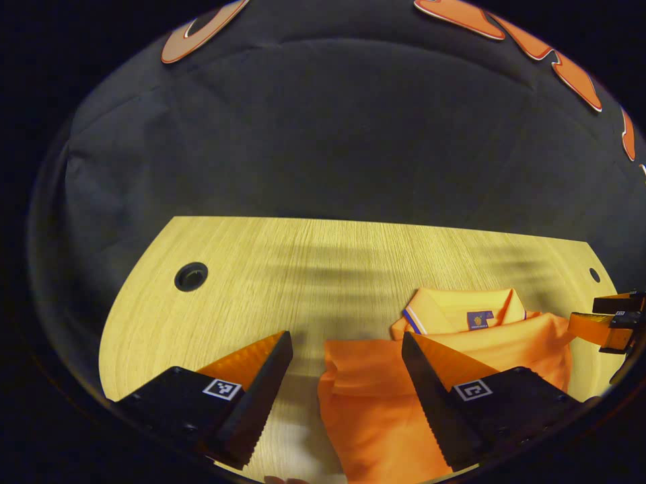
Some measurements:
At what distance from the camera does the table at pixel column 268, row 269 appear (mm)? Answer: ~288 mm
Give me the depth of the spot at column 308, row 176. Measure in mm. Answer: ~292 mm
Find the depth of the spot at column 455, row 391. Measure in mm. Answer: ~52 mm
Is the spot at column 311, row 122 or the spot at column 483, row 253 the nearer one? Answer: the spot at column 311, row 122
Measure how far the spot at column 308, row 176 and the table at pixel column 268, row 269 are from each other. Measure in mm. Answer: ~156 mm
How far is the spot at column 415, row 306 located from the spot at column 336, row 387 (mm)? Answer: ~135 mm
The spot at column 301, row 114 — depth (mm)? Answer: ~218 mm
